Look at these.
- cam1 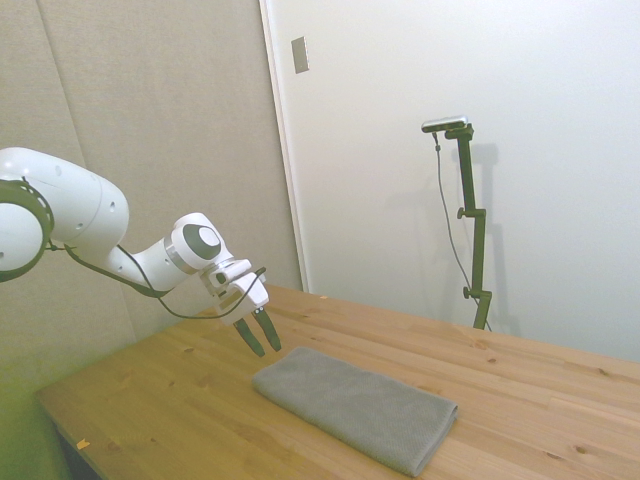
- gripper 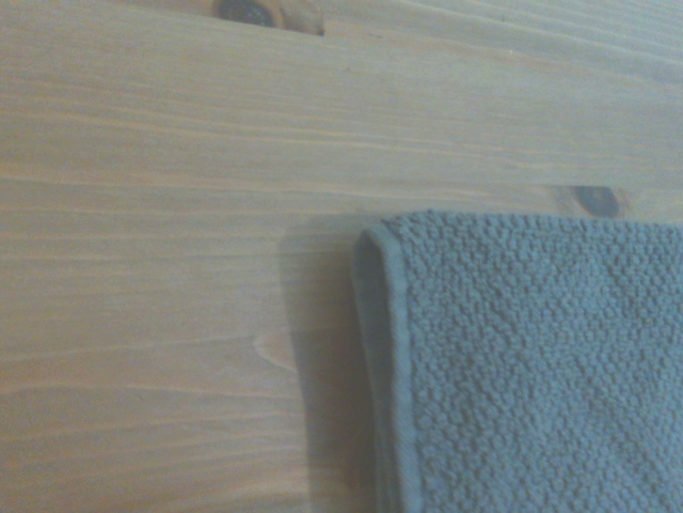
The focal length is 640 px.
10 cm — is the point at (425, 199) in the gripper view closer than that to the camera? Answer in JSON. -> {"result": false}
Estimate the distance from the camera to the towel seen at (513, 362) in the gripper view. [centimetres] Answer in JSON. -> {"result_cm": 19.7}
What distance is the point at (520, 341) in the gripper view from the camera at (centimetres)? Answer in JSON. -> {"result_cm": 20.0}
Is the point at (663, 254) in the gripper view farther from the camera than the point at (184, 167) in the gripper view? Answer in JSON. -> {"result": true}
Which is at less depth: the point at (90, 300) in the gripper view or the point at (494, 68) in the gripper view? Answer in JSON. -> {"result": "point at (90, 300) in the gripper view"}
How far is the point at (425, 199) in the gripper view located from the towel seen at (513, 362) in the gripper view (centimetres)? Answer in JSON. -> {"result_cm": 6.0}
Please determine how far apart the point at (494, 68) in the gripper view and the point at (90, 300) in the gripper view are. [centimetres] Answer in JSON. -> {"result_cm": 16.8}
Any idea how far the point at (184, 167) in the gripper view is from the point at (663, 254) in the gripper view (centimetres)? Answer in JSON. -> {"result_cm": 17.4}
